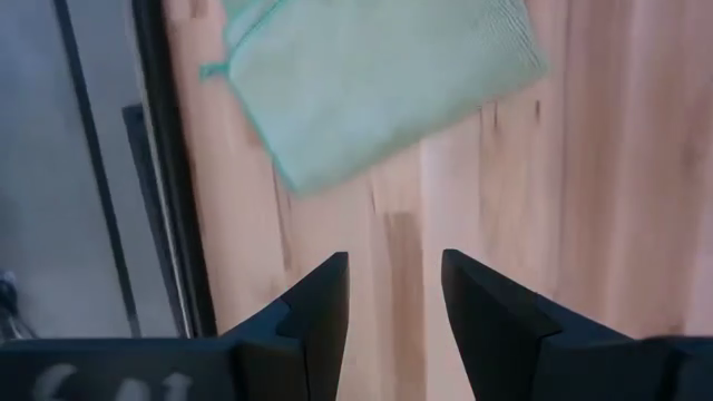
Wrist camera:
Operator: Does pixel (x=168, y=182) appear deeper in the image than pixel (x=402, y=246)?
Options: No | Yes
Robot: Yes
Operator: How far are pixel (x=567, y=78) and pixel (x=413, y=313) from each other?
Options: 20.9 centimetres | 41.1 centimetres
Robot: 20.9 centimetres
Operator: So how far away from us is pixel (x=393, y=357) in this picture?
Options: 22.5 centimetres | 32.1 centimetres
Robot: 32.1 centimetres
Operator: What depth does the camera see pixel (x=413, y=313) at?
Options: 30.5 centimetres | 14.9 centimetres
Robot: 30.5 centimetres
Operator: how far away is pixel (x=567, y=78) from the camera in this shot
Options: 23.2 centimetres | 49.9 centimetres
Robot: 23.2 centimetres
